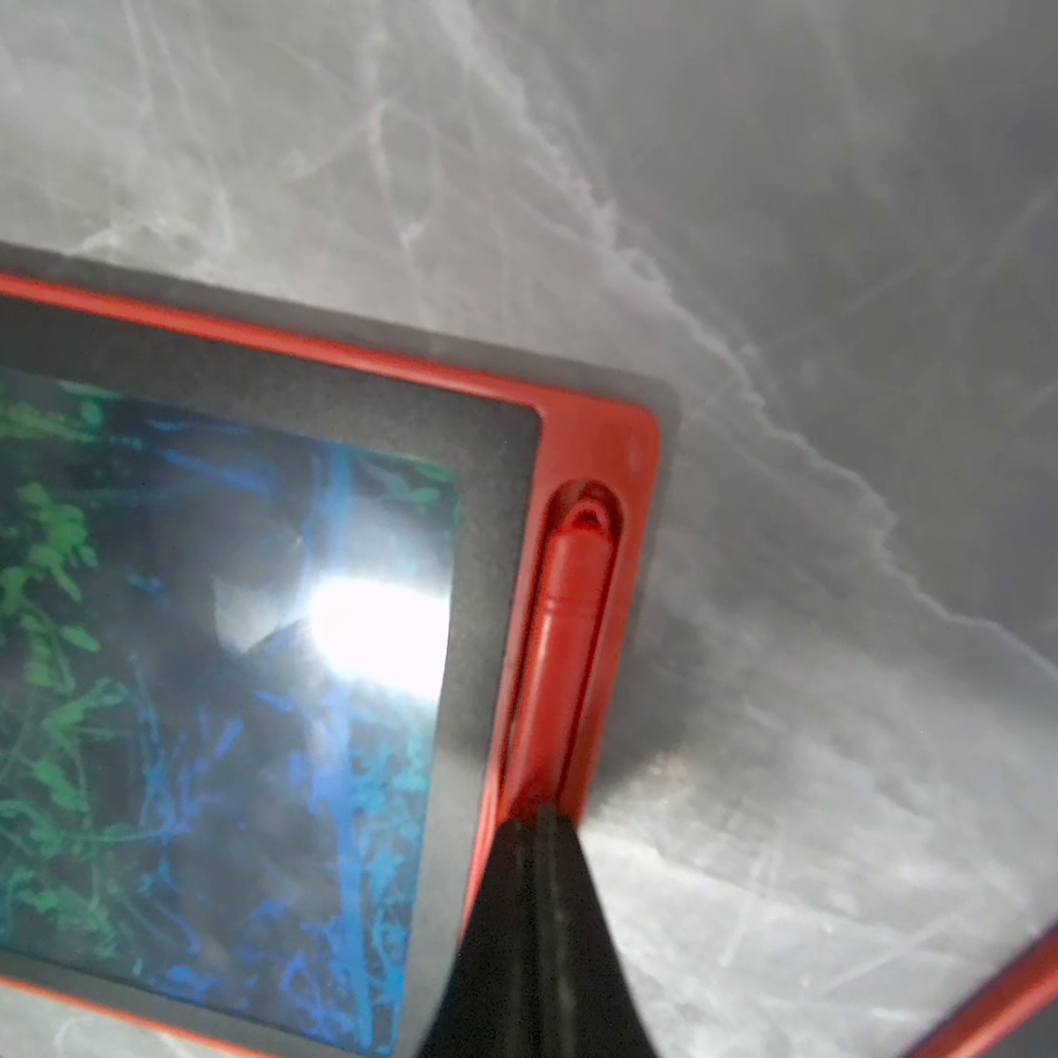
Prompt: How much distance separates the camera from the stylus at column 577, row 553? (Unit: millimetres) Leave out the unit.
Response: 77

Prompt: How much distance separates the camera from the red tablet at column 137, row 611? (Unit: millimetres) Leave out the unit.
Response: 93

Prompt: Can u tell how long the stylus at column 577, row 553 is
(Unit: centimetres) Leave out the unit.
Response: 4.6

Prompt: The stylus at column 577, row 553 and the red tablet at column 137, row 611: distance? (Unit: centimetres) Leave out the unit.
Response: 6.9

